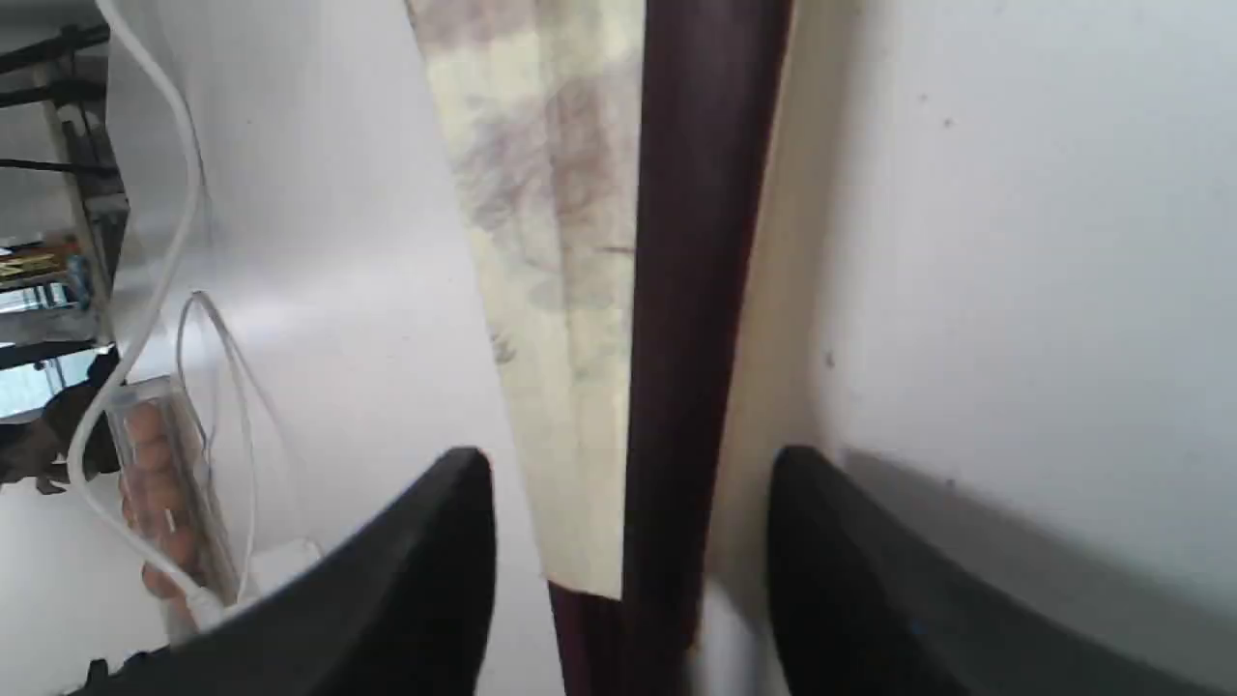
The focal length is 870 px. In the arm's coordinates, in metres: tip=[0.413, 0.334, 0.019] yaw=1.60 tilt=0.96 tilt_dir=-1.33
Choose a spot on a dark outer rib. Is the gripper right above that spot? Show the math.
Dark outer rib: pixel (696, 242)
Where the gripper would land: (705, 477)
Gap right in the picture ≈ -0.005 m
Gap up in the picture ≈ 0.036 m
Picture right, in the arm's axes = (cos(yaw), sin(yaw)) = (cos(1.60), sin(1.60)) = (-0.029, 1.000)
Picture up, in the arm's axes = (-sin(yaw), cos(yaw)) = (-1.000, -0.029)
Move = gap right * picture right + gap up * picture up = -0.005 * (-0.029, 1.000) + 0.036 * (-1.000, -0.029) = (-0.036, -0.006) m
Goal = tip + move = (0.413, 0.334) + (-0.036, -0.006) = (0.377, 0.328) m
Length of the move = sqrt((-0.036)^2 + (-0.006)^2) = 0.036 m
Lined up (within 0.02 m)? 0.036 >= 0.02, so no
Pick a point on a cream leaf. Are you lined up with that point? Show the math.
Cream leaf: pixel (551, 242)
Where the gripper would land: (705, 477)
Gap right in the picture ≈ -0.032 m
Gap up in the picture ≈ 0.027 m
Picture right, in the arm's axes = (cos(yaw), sin(yaw)) = (cos(1.60), sin(1.60)) = (-0.029, 1.000)
Picture up, in the arm's axes = (-sin(yaw), cos(yaw)) = (-1.000, -0.029)
Move = gap right * picture right + gap up * picture up = -0.032 * (-0.029, 1.000) + 0.027 * (-1.000, -0.029) = (-0.026, -0.033) m
Goal = tip + move = (0.413, 0.334) + (-0.026, -0.033) = (0.387, 0.301) m
Length of the move = sqrt((-0.026)^2 + (-0.033)^2) = 0.042 m
Lined up (within 0.02 m)? 0.042 >= 0.02, so no
